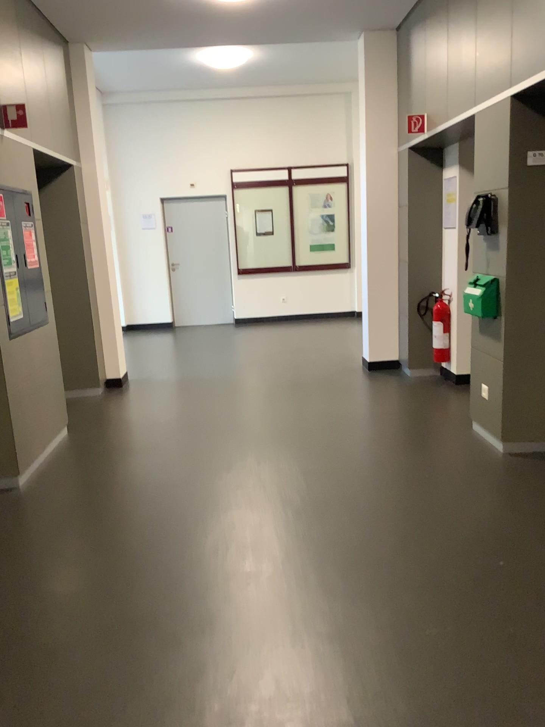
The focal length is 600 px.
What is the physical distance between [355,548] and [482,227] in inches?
83.5

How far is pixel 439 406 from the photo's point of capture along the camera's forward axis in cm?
487

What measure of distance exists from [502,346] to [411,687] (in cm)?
220

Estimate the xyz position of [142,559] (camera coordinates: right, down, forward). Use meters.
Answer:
(-0.59, 0.89, 2.73)

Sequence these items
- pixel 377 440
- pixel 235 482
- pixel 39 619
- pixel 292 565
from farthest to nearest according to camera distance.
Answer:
pixel 377 440
pixel 235 482
pixel 292 565
pixel 39 619

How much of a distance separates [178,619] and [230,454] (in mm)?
1721

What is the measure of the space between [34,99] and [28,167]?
72 cm

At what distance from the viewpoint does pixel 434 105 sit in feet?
14.5

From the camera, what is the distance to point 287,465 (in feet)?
12.3

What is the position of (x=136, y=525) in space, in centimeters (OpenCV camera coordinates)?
(-69, 83, 305)

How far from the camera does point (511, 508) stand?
304 centimetres

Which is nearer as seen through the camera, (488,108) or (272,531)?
(272,531)

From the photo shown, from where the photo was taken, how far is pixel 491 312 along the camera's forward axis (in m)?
3.66

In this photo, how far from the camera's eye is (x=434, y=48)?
4.39 metres

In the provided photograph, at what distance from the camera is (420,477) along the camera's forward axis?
3.48 metres

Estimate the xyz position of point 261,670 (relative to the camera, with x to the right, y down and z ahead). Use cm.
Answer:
(-4, 103, 202)

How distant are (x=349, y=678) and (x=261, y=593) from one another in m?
0.57

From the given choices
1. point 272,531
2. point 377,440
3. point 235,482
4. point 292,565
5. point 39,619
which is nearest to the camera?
point 39,619

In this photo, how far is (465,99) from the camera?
381cm

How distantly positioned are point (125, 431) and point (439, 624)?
2.95 m

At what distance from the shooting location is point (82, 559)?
9.05 feet

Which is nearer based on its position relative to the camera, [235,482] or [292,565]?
[292,565]

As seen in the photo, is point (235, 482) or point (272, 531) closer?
point (272, 531)
